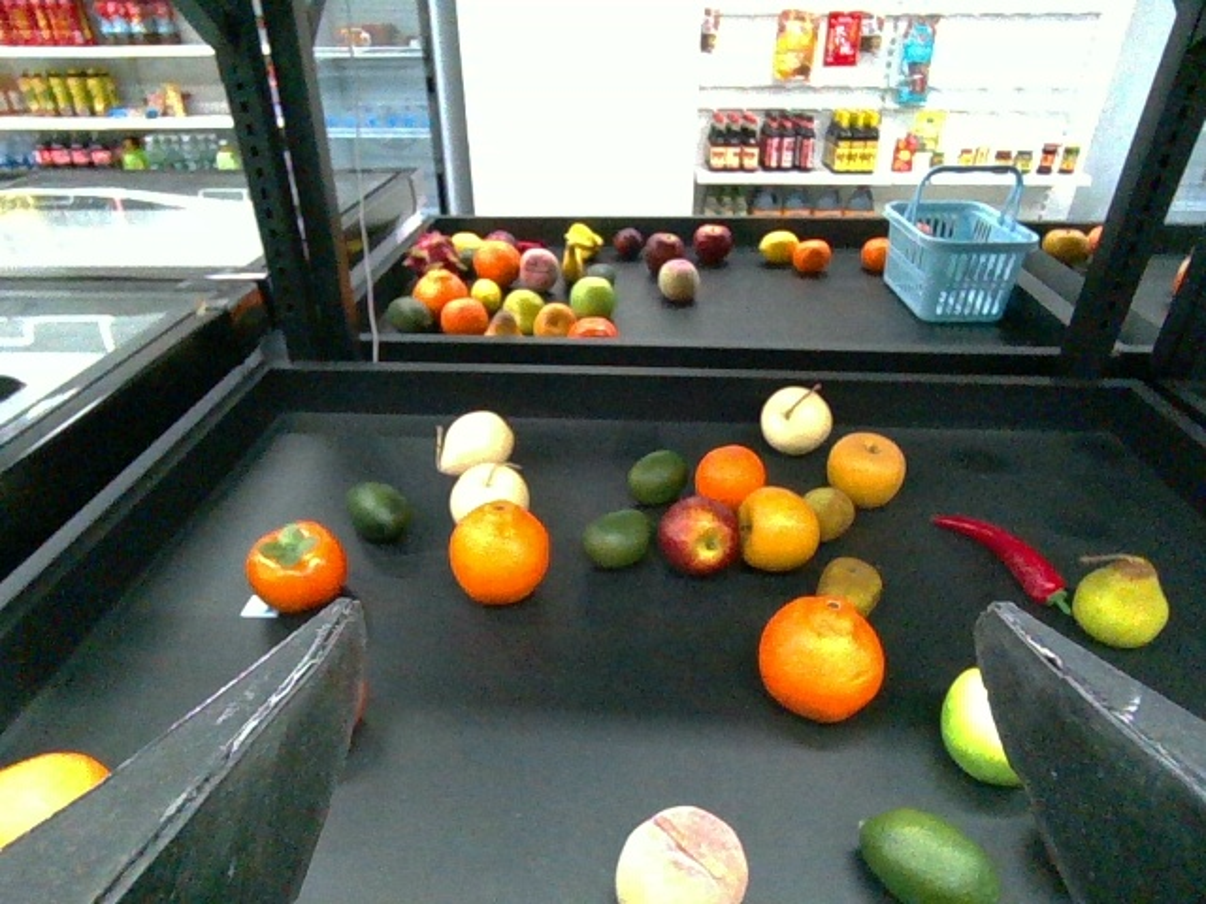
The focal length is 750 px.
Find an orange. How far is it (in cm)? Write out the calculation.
Pixel: (820, 658)
Edges: (781, 607), (859, 711)
Apparent span = sqrt((859 - 781)**2 + (711 - 607)**2) = 130 px
True span ~ 9.8 cm
Depth = focal length * true span / apparent span = 750 * 9.8 / 130 = 56.5 cm
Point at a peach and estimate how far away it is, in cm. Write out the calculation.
Pixel: (683, 857)
Edges: (620, 855), (745, 855)
Apparent span = 745 - 620 = 125 px
True span ~ 7.8 cm
Depth = focal length * true span / apparent span = 750 * 7.8 / 125 = 46.8 cm
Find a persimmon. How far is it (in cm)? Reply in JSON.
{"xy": [296, 567], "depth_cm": 69.2}
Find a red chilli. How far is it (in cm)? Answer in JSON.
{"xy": [1007, 552], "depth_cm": 76.0}
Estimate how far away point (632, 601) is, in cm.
73.5
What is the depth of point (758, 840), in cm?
51.7
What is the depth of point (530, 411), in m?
1.063
